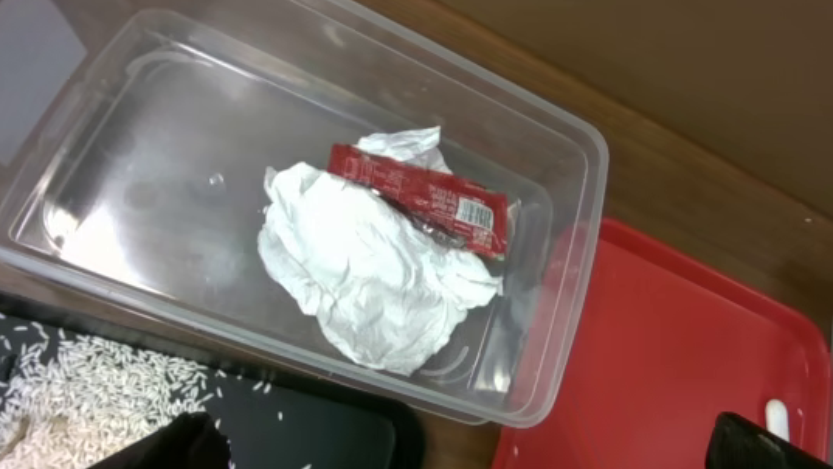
### Along the direction of approach, how far does the black tray at (348, 430) lie ahead of the tips?
Roughly 6.5 inches.

### How far forward, along the gripper's axis, is the red tray at (692, 350) from the tips of the jaws?
Roughly 10.8 inches.

### Can you see if the red tray at (692, 350) is left of the fingertips?
Nope.

### What lateral offset separates the black tray at (348, 430) from the gripper's fingertips?
Left 3.0 inches.

